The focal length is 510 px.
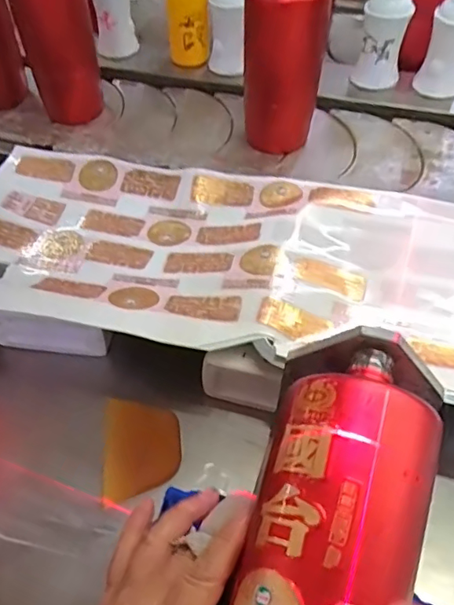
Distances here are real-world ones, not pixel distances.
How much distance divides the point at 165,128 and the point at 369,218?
1.036 feet

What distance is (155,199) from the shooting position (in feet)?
1.723

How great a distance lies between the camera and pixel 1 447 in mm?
429

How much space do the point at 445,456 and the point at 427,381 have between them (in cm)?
13.9

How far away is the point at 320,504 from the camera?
232mm

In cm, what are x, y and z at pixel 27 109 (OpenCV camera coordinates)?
(-27.0, -25.9, 70.8)

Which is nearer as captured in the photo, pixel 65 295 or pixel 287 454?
pixel 287 454

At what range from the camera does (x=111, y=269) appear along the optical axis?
46.0 centimetres

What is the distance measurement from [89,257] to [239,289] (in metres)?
0.147

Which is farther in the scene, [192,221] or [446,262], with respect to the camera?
[192,221]

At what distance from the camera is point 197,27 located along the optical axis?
698mm

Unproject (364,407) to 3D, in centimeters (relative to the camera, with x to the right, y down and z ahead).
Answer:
(6.7, 5.2, 25.3)

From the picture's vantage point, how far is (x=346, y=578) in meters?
0.216

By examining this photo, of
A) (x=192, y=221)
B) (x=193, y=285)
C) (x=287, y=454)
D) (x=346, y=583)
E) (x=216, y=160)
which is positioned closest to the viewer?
(x=346, y=583)

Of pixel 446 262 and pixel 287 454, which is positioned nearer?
pixel 287 454

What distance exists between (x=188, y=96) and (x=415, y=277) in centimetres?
42.5

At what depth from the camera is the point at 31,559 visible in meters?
0.329

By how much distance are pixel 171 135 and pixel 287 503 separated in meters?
0.532

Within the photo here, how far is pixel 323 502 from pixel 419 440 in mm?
66

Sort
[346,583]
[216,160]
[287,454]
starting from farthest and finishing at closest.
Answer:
[216,160] → [287,454] → [346,583]

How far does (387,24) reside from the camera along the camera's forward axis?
2.121 ft

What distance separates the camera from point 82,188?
527 mm

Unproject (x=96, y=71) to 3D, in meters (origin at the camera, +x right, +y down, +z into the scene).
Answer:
(-0.162, -0.282, 0.653)
